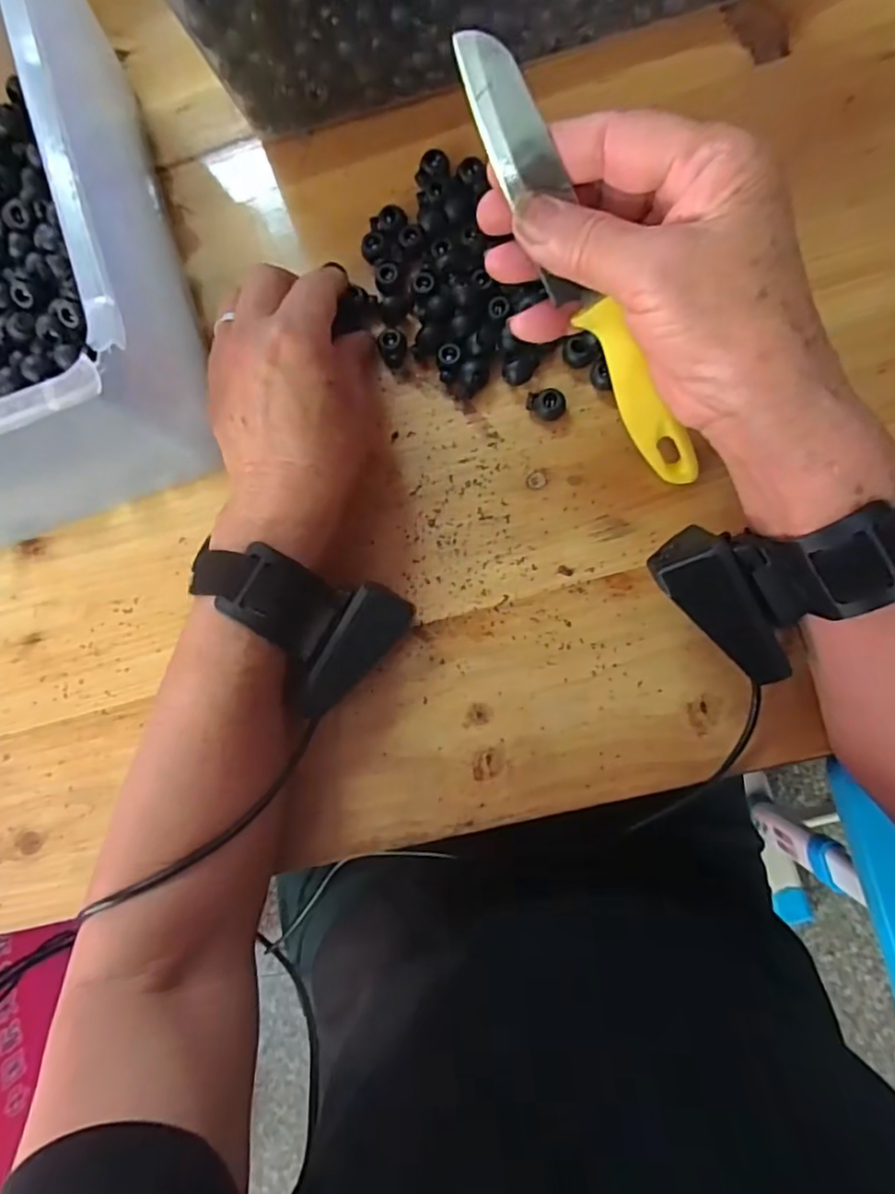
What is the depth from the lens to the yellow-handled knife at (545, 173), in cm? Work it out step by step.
Edges: (465, 32), (673, 486)
Real span across the line of sight ≈ 19.9 cm
Span in pixels = √((673 - 465)² + (486 - 32)²) = 499 px
Focal length ≈ 610 px
Distance = focal length × real span / span in pixels = 610 × 19.9 / 499 = 24.3 cm
